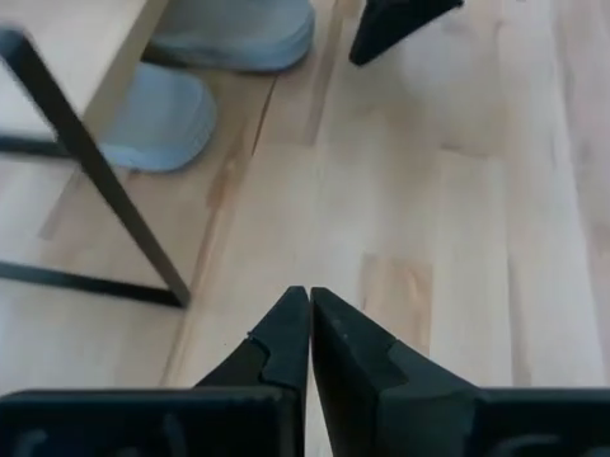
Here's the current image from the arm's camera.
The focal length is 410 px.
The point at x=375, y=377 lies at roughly 0.061 meters from the camera.
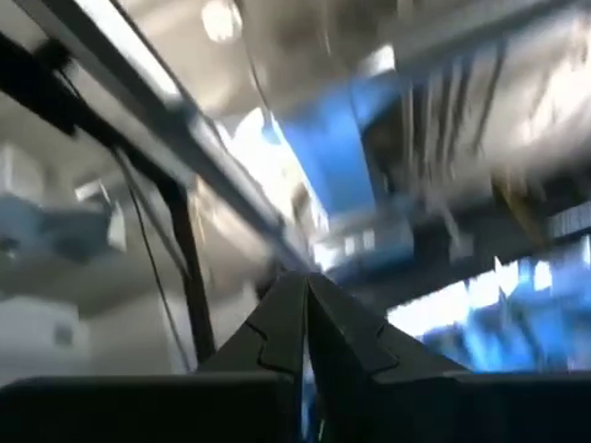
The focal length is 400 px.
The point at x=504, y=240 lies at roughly 3.211 meters from the camera.
